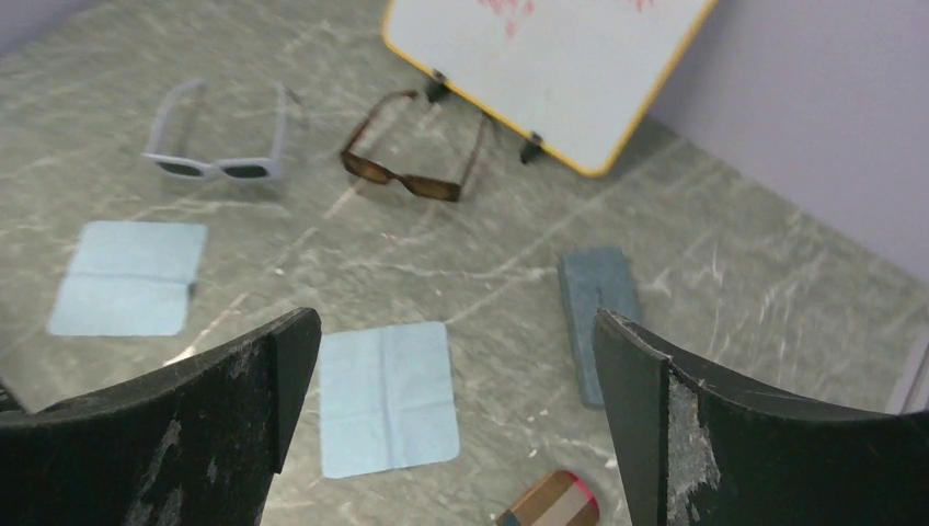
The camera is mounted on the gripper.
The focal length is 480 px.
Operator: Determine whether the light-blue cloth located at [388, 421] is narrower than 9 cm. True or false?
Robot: False.
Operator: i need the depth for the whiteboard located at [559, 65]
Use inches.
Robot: 20.7 in.
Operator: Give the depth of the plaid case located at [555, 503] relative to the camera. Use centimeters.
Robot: 41.0 cm.
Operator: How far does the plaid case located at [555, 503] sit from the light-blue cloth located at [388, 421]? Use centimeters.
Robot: 17.3 cm.
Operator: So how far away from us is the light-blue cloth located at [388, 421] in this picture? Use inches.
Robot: 18.3 in.
